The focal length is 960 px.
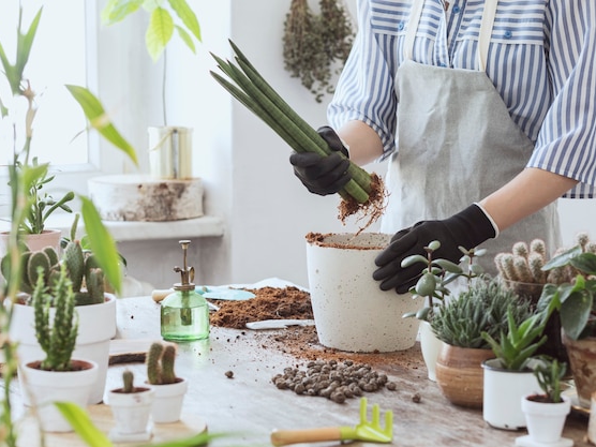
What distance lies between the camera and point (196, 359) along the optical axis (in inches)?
63.4

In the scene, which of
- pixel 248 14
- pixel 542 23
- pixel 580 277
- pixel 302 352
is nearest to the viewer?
pixel 580 277

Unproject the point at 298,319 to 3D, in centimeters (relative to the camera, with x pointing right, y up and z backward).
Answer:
(0, -19, -189)

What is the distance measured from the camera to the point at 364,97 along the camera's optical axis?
2.27 metres

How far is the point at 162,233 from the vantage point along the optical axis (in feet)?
10.8

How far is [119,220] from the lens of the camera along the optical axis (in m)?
3.30

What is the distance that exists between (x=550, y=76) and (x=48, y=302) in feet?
4.29

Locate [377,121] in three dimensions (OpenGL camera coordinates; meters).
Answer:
(0.19, 0.24, -2.25)

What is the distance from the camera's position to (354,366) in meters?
1.53

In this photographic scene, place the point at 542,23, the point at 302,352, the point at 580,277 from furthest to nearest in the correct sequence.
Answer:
1. the point at 542,23
2. the point at 302,352
3. the point at 580,277

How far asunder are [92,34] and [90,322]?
241 cm

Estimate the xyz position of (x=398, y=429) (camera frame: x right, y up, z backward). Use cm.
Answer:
(13, -27, -126)

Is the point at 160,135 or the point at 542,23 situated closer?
the point at 542,23

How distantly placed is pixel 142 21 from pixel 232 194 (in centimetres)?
78

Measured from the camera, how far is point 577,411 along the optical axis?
1.29 meters

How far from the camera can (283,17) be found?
3387mm

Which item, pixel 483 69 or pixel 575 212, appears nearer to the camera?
pixel 483 69

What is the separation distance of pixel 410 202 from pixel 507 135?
27 cm

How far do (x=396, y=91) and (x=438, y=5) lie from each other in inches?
9.1

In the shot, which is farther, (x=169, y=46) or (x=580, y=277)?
(x=169, y=46)

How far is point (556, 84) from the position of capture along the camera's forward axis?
79.1 inches

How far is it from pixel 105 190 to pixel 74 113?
42 cm

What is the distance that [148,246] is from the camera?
3.45m
